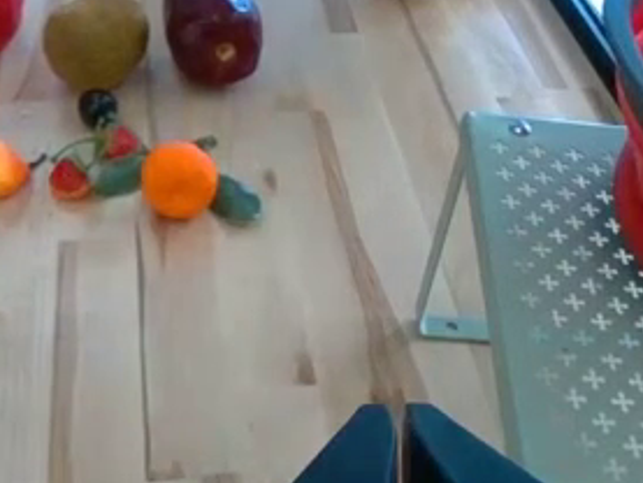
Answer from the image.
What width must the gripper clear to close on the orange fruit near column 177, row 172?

I'd estimate 4.2 centimeters.

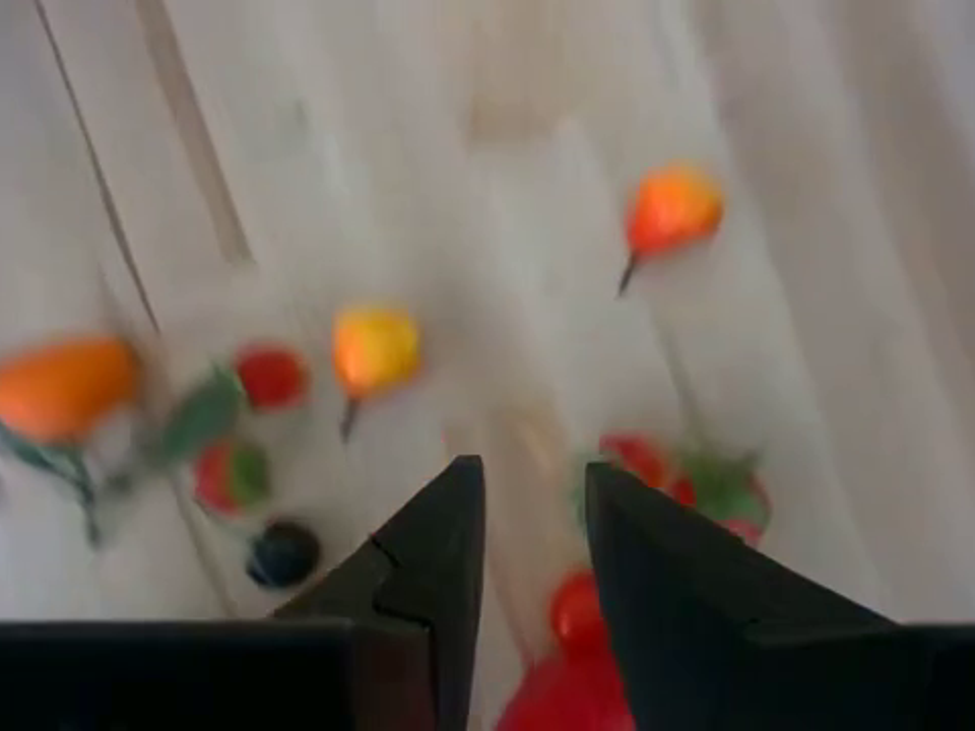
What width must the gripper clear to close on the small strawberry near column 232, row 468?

I'd estimate 2.5 centimeters.

